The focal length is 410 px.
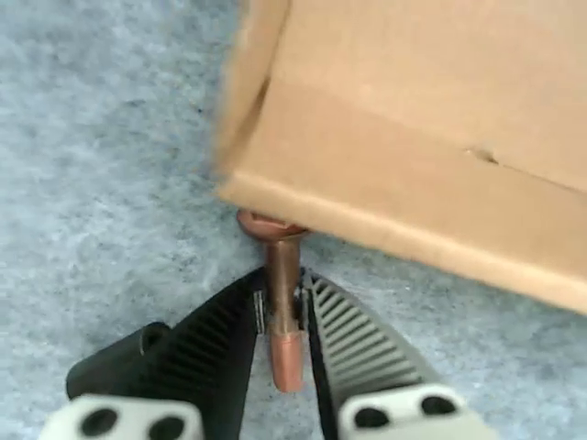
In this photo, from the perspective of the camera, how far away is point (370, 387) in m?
0.08

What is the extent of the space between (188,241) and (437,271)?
0.227ft

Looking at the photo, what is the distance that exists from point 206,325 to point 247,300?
0.01m

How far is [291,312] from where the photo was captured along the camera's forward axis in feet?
0.39

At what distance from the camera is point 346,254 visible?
0.11 m

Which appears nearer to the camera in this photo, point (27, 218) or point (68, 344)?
point (27, 218)

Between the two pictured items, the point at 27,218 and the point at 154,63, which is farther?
the point at 27,218

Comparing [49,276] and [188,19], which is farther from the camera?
[49,276]

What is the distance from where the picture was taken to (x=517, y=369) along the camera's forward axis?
128 mm

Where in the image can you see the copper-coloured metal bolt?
[282, 293]

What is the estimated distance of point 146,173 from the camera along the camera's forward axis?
0.349 ft

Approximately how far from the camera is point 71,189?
0.362ft

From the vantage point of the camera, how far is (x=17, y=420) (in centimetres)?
16.1

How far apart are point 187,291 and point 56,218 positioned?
0.04m

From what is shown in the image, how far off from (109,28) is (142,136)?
24 mm

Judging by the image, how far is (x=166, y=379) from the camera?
0.09 metres

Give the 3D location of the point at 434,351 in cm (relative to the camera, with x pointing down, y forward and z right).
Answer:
(4.0, 12.7, 4.3)

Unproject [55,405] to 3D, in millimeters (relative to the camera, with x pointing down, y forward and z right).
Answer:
(69, 154, -88)
